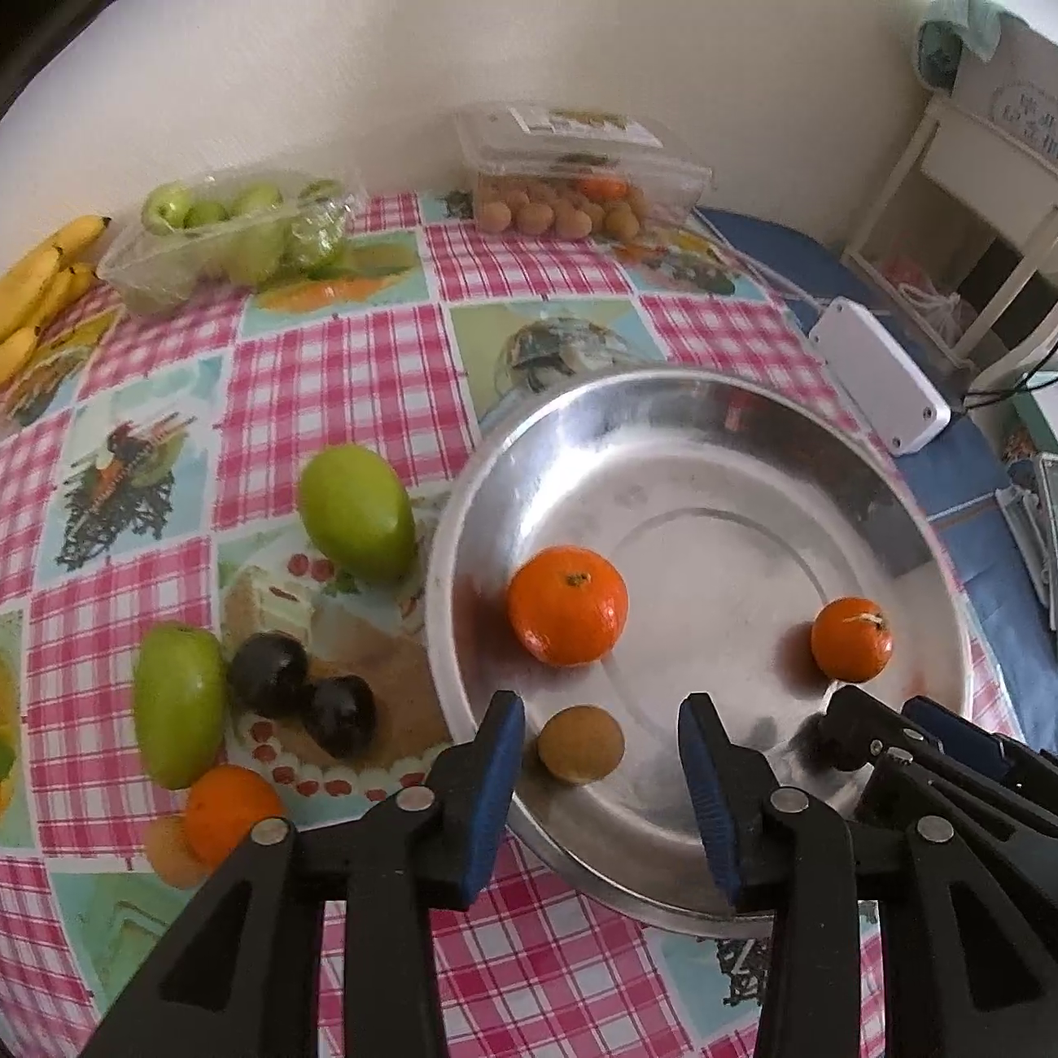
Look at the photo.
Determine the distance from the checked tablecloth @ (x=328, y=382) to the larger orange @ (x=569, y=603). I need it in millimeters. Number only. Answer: 169
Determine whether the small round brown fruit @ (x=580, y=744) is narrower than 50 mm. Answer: Yes
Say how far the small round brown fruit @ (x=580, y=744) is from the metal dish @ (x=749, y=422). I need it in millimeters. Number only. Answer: 173
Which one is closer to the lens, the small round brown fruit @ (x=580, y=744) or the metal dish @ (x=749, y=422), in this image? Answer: small round brown fruit
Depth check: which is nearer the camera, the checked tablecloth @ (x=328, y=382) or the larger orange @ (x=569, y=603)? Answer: larger orange
